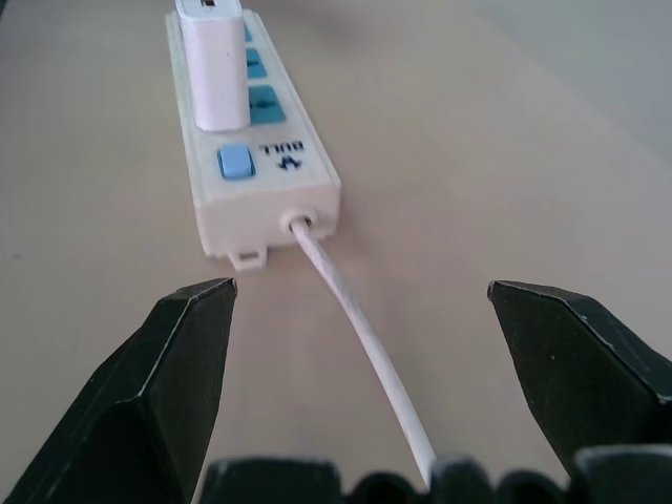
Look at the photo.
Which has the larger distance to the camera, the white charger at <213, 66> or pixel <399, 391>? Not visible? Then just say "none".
white charger at <213, 66>
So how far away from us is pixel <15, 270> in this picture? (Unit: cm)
17.0
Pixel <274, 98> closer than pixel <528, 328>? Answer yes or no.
No
